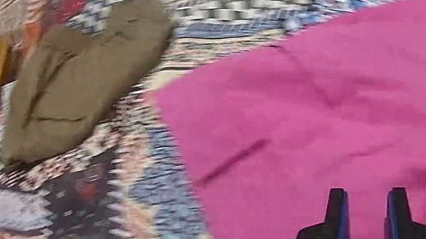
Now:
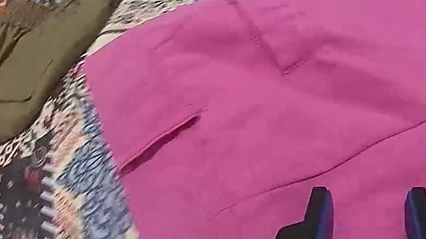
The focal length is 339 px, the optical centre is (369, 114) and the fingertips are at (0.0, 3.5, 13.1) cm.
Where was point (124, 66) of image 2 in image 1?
[194, 101]
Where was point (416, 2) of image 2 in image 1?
out of view
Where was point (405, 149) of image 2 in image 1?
out of view
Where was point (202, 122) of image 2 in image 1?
[269, 151]
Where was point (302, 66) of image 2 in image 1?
[347, 101]
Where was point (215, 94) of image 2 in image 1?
[277, 123]
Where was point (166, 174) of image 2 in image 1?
[241, 189]
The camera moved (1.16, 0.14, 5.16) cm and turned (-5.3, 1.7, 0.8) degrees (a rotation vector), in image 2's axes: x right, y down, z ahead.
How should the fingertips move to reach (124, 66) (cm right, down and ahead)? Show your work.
Same point in image 1: (194, 101)
Lens distortion: too large to triangulate
Depth by eye ≈ 15.0 cm
Right of the camera ≈ -13.6 cm
Down from the camera ≈ -2.7 cm
From the fingertips = (right, down, depth) - fingertips = (-13.6, -2.7, 15.0) - (0.0, 3.5, 13.1) = (-13.6, -6.2, 1.9) cm
Would the fingertips close on that exact spot? no
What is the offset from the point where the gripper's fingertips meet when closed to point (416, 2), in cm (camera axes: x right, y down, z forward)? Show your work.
Same point in image 1: out of view, so can't triangulate
Depth by eye ≈ 24.6 cm
Right of the camera ≈ 3.6 cm
Down from the camera ≈ -8.6 cm
From the fingertips = (right, down, depth) - fingertips = (3.6, -8.6, 24.6) - (0.0, 3.5, 13.1) = (3.6, -12.1, 11.5) cm
Would the fingertips close on that exact spot? no
